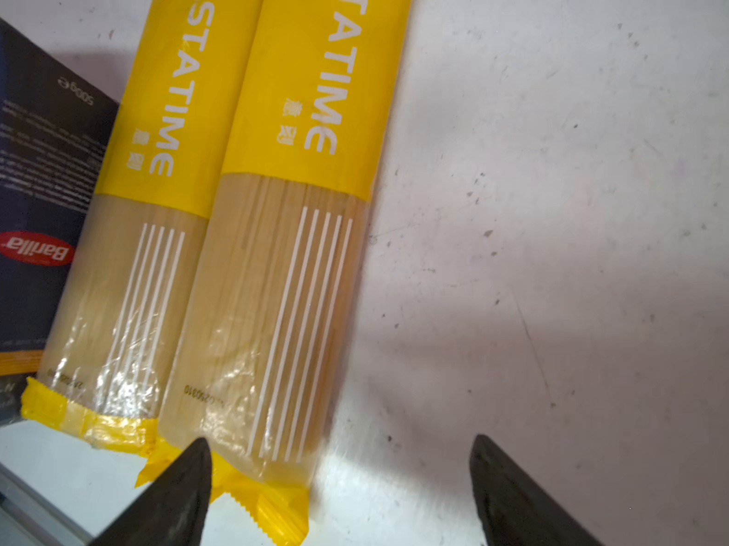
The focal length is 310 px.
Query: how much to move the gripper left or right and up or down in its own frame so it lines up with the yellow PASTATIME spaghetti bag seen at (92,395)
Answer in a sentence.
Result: Aligning the claw with the yellow PASTATIME spaghetti bag seen at (92,395) in the gripper frame takes 0.127 m to the left and 0.039 m down.
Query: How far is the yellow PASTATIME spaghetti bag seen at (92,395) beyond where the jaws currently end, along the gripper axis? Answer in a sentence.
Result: The remaining forward travel before the fingers are even with the yellow PASTATIME spaghetti bag seen at (92,395) is 0.060 m.
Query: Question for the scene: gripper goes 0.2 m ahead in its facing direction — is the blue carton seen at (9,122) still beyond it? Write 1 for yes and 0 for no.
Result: 0
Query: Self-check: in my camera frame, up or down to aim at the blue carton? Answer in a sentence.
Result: The gripper, to aim squarely at the blue carton, must move in the image up.
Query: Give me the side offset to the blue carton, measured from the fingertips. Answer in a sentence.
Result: The lateral offset of the blue carton from the gripper fingertips is 0.160 m to the left.
